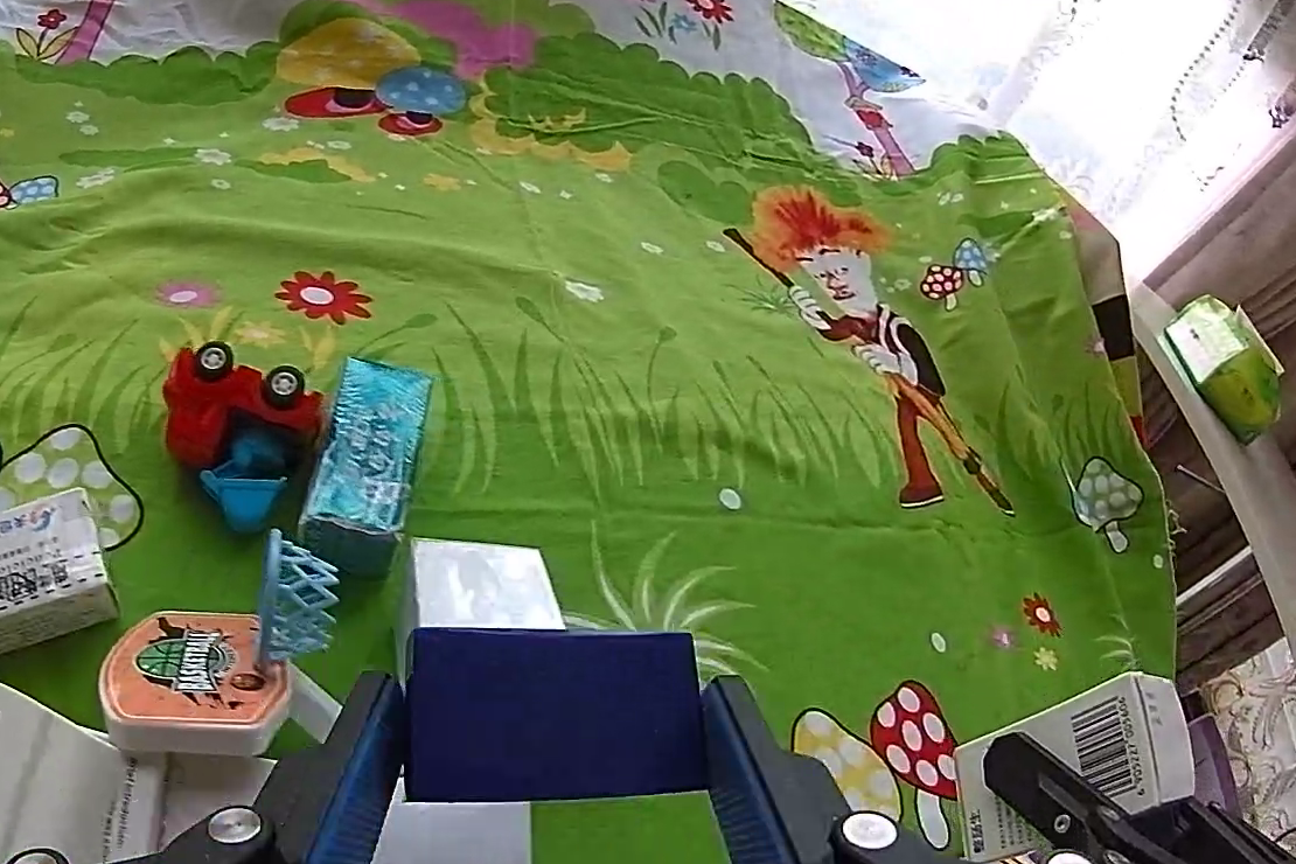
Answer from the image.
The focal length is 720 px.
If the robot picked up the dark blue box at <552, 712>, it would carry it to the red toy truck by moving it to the left in the frame.
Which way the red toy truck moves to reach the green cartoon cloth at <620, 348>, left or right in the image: right.
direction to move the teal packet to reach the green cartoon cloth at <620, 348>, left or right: right
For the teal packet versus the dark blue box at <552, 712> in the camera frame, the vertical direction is up.
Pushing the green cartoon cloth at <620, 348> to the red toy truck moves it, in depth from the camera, closer
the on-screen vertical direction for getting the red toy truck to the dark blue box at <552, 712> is down
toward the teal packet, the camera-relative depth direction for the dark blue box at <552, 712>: farther
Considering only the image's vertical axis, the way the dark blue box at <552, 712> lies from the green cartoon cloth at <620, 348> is down.
